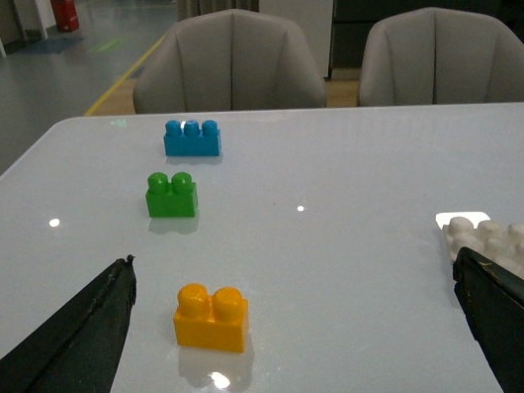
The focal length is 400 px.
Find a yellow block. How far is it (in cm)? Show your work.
Position in the image: (210, 322)
Edges: (175, 313), (247, 321)
Size in pixels = sqrt((247 - 175)**2 + (321 - 313)**2) = 72 px
Real size ~ 6.5 cm
Distance from the camera = focal length * real size / size in pixels = 400 * 6.5 / 72 = 36.1 cm
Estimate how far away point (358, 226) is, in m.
0.52
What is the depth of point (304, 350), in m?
0.36
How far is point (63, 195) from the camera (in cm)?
61.1
